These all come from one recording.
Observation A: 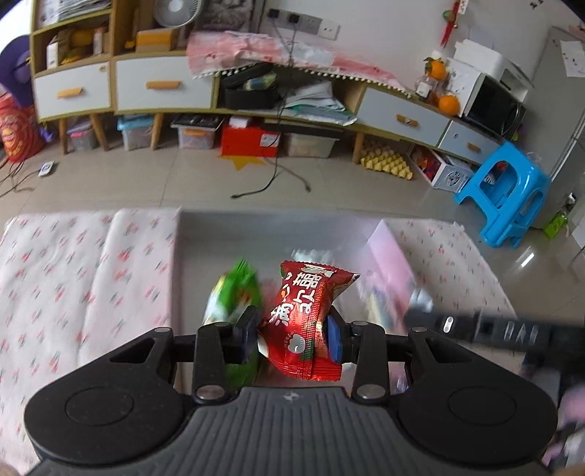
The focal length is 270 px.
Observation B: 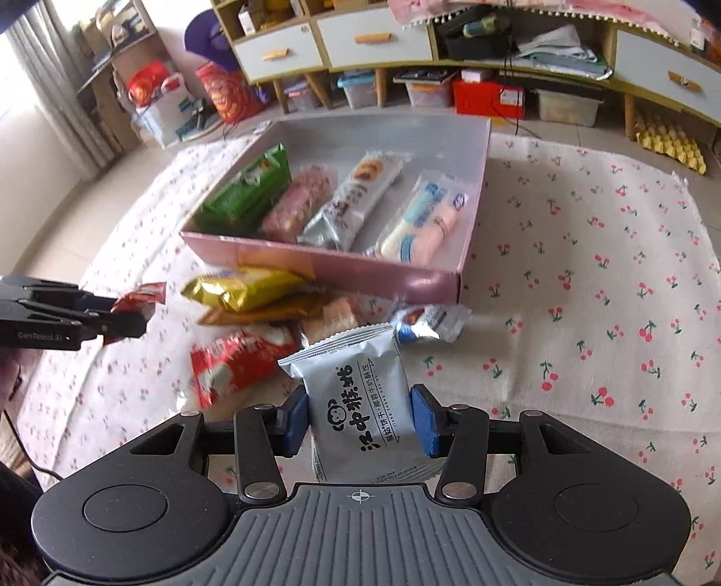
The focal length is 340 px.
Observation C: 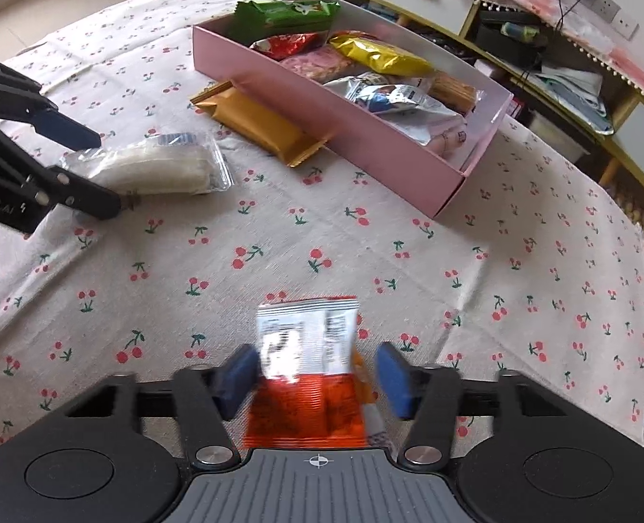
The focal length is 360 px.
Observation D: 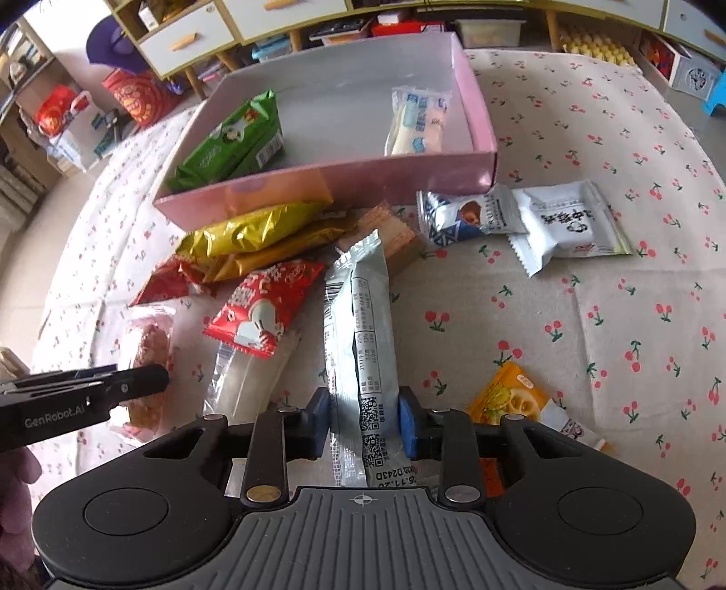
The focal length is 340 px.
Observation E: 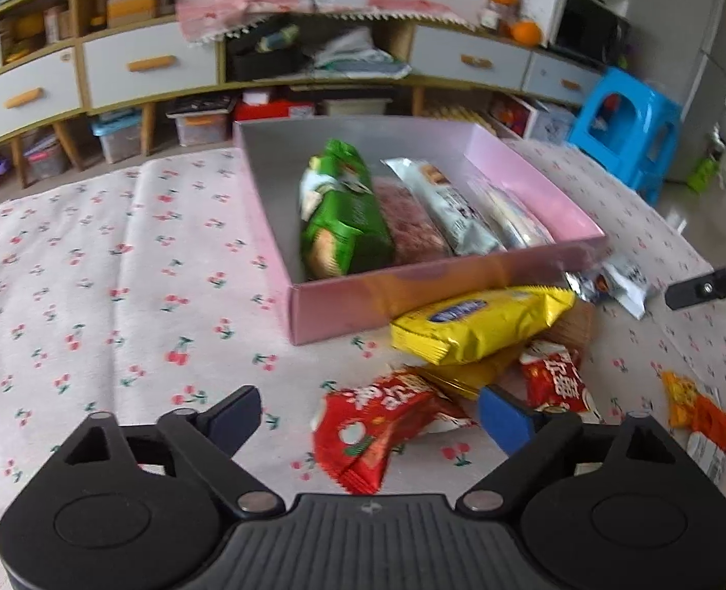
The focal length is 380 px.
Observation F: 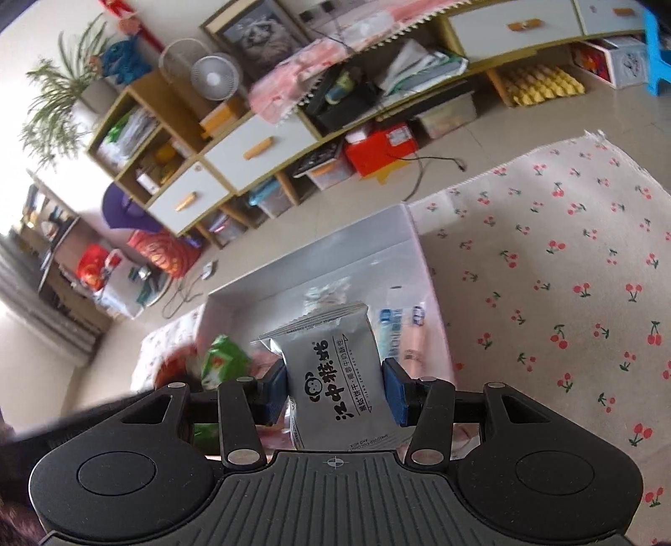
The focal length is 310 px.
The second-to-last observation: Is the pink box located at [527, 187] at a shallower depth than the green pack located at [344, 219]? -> No.
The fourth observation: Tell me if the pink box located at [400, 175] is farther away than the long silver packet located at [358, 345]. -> Yes.
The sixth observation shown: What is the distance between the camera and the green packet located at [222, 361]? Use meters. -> Approximately 0.258 m.
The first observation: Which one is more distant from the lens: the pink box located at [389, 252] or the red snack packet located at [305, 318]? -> That would be the pink box.
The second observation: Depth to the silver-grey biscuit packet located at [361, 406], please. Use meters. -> Maybe 0.123 m.
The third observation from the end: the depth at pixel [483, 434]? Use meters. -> Approximately 0.084 m.
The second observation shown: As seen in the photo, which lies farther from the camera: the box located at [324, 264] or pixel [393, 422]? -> The more distant is the box located at [324, 264].
